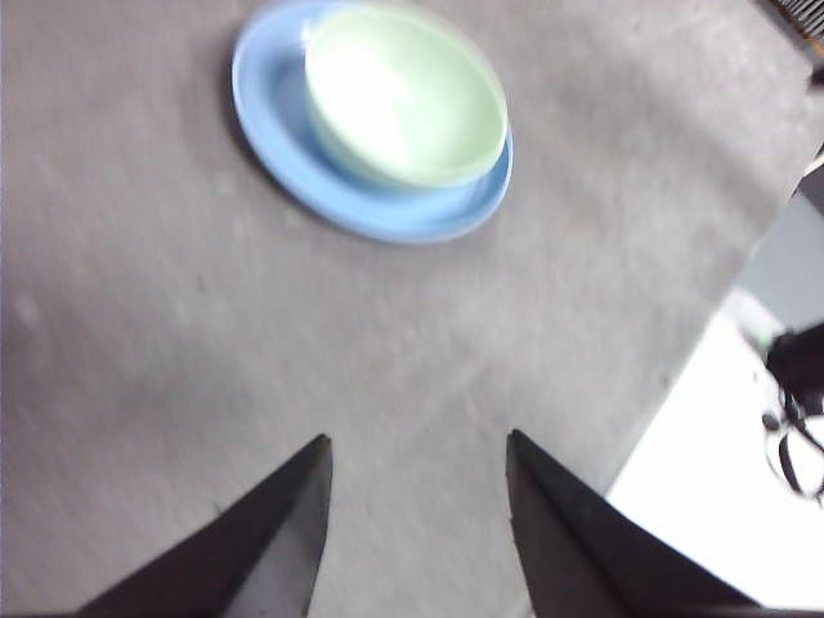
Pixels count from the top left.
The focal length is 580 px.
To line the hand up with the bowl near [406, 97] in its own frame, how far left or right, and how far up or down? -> left 0.5 inches, then up 2.6 inches
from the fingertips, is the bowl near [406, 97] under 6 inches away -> no
